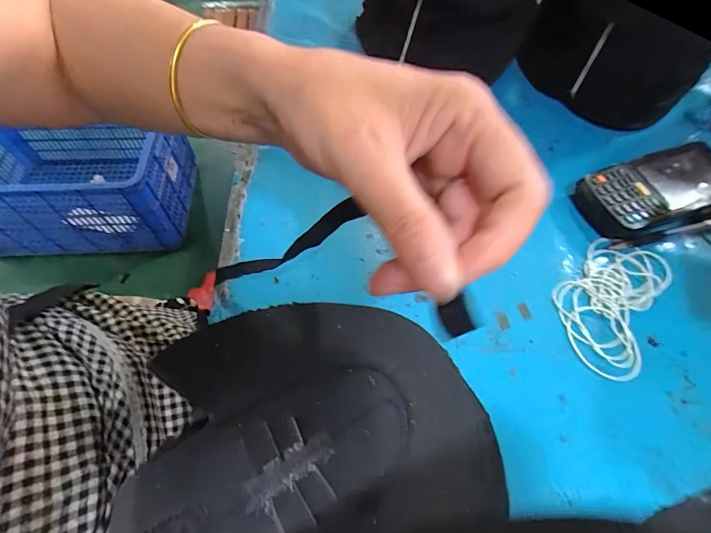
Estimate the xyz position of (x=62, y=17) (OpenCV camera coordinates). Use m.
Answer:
(-0.188, -0.159, 0.236)

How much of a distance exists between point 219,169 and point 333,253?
105.0 cm

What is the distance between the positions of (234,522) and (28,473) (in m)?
0.15

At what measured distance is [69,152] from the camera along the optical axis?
108.2 cm

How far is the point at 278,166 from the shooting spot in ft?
1.18

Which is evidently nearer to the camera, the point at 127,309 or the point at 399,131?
the point at 399,131

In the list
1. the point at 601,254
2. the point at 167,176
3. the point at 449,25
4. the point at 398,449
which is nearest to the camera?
the point at 398,449

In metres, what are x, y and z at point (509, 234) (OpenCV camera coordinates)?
(0.050, -0.010, 0.118)

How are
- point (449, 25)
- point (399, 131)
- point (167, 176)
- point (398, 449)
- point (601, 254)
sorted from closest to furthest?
point (399, 131) → point (398, 449) → point (601, 254) → point (449, 25) → point (167, 176)

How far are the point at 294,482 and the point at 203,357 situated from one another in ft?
0.30

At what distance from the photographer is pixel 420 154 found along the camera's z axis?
13.7cm

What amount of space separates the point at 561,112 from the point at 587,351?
9.98 inches

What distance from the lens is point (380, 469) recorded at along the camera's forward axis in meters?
0.20

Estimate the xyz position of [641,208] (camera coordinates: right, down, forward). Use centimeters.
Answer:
(24.1, -4.9, 31.1)

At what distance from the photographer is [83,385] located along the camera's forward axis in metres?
0.28

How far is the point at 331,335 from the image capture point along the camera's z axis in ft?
0.76

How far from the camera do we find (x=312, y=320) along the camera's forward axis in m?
0.24

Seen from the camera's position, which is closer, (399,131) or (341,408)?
(399,131)

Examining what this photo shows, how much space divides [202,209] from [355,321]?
1.24m

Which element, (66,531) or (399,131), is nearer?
(399,131)

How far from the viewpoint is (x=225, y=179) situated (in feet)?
4.04

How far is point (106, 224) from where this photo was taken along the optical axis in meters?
1.00

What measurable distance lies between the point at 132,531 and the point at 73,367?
161mm
